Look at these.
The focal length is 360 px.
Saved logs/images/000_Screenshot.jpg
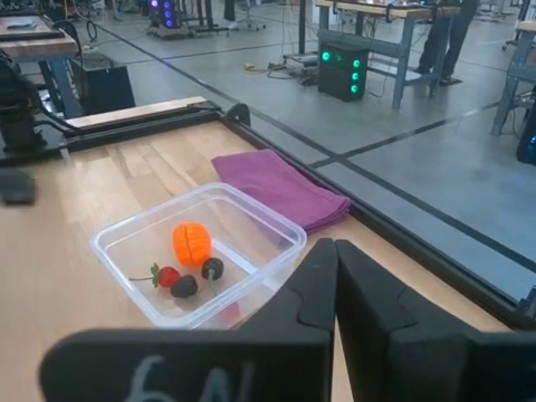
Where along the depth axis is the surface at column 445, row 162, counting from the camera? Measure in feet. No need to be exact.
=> Its depth is about 8 ft.
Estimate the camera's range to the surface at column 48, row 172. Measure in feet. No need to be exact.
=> Roughly 2 ft from the viewpoint.
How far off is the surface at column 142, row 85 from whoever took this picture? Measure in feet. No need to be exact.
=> Maybe 13 ft.
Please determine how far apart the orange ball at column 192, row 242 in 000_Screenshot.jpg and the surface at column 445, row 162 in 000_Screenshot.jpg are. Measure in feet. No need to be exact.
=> About 8 ft, straight-line.
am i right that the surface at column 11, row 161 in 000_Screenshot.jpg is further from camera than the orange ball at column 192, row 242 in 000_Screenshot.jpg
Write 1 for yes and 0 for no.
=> 1
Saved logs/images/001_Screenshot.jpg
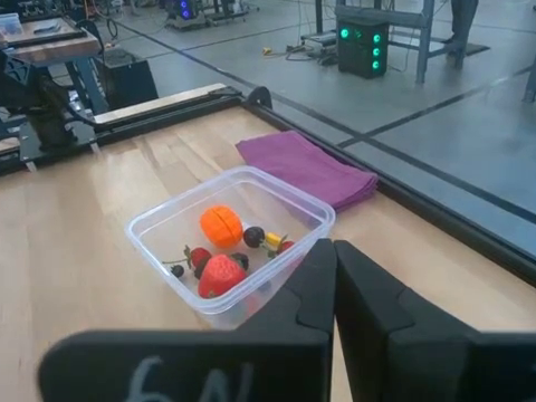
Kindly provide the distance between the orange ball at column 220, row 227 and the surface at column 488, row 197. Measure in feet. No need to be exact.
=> Around 6 ft, point to point.
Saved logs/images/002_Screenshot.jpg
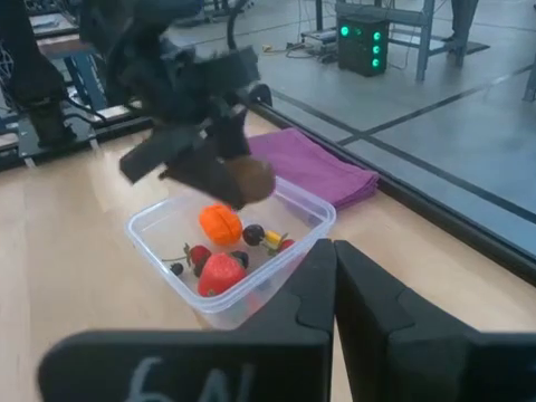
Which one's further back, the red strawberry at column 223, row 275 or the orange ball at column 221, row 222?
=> the orange ball
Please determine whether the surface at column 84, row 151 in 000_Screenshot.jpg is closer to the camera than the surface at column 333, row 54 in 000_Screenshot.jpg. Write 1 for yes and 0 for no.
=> 1
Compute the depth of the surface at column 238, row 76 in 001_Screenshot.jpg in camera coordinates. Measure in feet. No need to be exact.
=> It's roughly 13 ft from the lens.
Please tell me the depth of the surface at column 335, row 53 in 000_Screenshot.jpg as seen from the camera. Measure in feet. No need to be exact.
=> 11 ft or so.
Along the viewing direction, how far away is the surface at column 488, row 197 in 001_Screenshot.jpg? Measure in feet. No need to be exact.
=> The camera is 6 ft from the surface at column 488, row 197 in 001_Screenshot.jpg.
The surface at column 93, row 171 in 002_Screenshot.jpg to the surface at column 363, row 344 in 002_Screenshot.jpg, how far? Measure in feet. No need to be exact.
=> 2 ft
